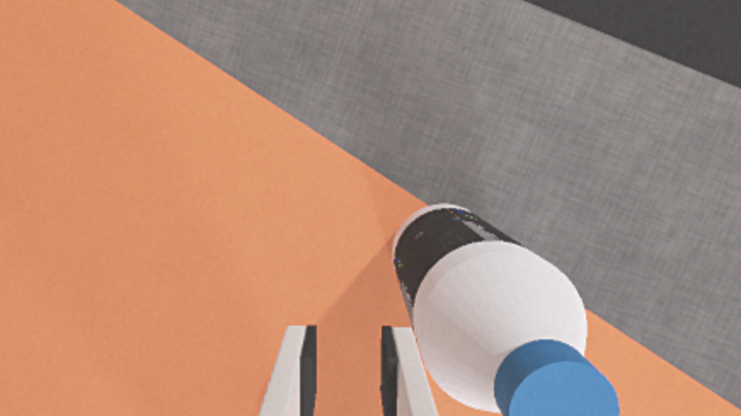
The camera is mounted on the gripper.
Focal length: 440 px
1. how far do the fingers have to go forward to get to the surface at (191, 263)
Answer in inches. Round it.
7 inches forward.
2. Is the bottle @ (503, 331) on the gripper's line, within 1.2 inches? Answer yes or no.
No
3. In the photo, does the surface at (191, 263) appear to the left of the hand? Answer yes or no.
Yes
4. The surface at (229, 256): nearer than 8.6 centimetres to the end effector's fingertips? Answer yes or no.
No
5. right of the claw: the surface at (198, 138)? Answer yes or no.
No
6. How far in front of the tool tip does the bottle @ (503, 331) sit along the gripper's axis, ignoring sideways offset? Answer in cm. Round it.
Around 3 centimetres forward.
